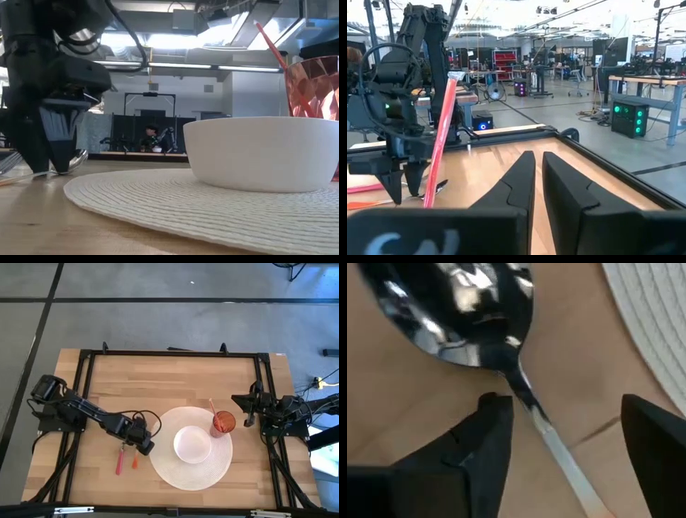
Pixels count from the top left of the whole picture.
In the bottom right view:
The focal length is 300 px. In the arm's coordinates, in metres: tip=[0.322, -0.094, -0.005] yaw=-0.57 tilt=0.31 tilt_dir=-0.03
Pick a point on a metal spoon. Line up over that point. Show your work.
Metal spoon: at (454, 277)
Spot straight below the gripper: (555, 403)
Error right in the picture: about -0.034 m
Error up in the picture: about 0.044 m
Picture right, in the arm's axes = (cos(yaw), sin(yaw)) = (cos(-0.57), sin(-0.57)) = (0.842, -0.540)
Picture up, in the arm's axes = (-sin(yaw), cos(yaw)) = (0.540, 0.842)
Move = error right * picture right + error up * picture up = -0.034 * (0.842, -0.540) + 0.044 * (0.540, 0.842) = (-0.005, 0.055) m
Target = tip + move = (0.322, -0.094) + (-0.005, 0.055) = (0.317, -0.039) m
Distance to move = sqrt((-0.005)^2 + 0.055^2) = 0.055 m
Lined up before moving (within 0.02 m)? 0.055 >= 0.02, so no
